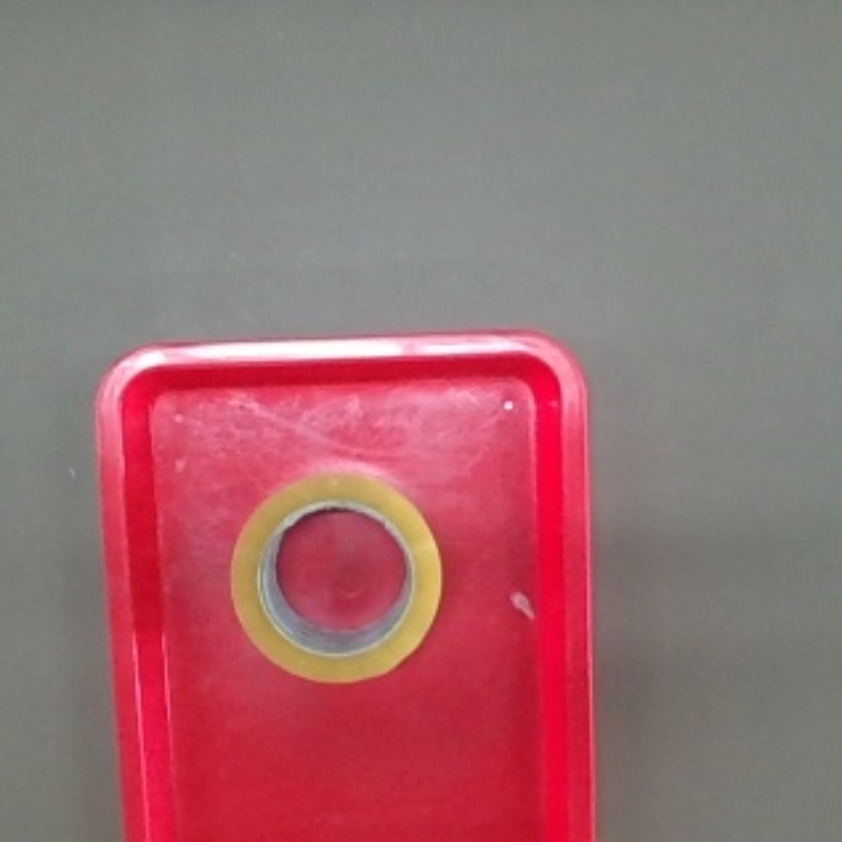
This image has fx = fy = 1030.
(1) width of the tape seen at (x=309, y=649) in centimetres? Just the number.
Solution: 10.9
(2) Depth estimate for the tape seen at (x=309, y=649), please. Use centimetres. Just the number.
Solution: 54.7
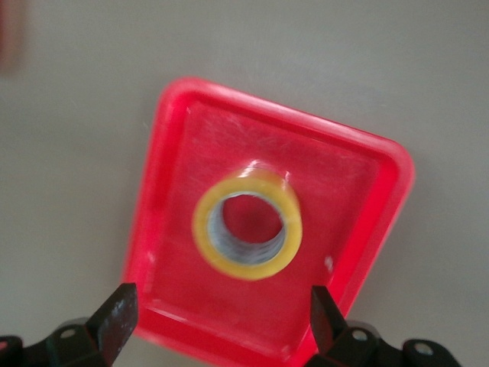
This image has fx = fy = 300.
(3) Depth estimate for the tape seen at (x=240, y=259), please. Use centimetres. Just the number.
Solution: 32.3
